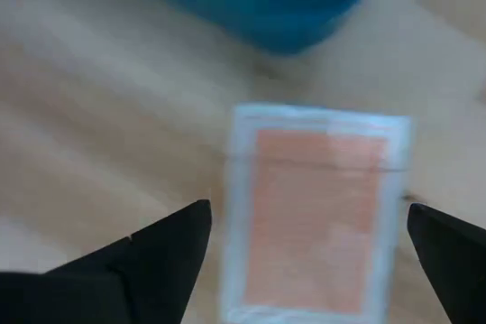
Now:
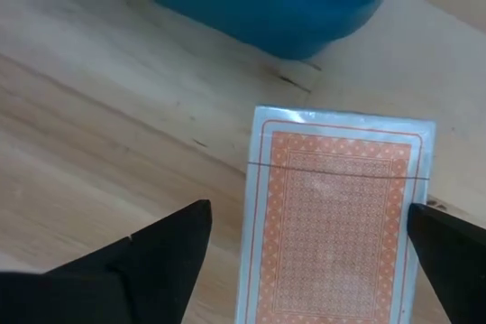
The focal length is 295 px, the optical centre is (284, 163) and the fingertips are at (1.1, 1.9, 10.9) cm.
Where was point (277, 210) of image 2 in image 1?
[257, 203]
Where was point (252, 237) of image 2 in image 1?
[237, 224]
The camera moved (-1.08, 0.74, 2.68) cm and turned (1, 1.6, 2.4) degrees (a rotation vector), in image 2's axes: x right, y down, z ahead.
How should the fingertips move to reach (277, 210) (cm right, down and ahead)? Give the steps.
Same point in image 1: (257, 203)
Lens distortion: small
With the camera's turn undone = (257, 203) rotated by (-1, -1.6, -2.4) degrees = (250, 210)
Parallax in x = 250 - 277 = -27 px
Pixels from centre = 250 - 284 = -34 px
Depth = (focal length · move right - pixels from centre · move ahead) / parallax = (295 · (-1.08) - (-34) · 2.68) / (-27) = (-318.6 - (-91.12)) / (-27) = -227.48 / (-27) = 8.4 cm
Right of the camera = (x - centre x) · depth / focal length = (277 - 284) · 8.4 / 295 = -0.2 cm
Down from the camera = (y - centre y) · depth / focal length = (210 - 163) · 8.4 / 295 = 1.3 cm
Offset = (right, down, depth) - fingertips = (-0.2, 1.3, 8.4) - (1.1, 1.9, 10.9) = (-1.3, -0.6, -2.5) cm
If I closed now, would that point be between the fingertips? maybe
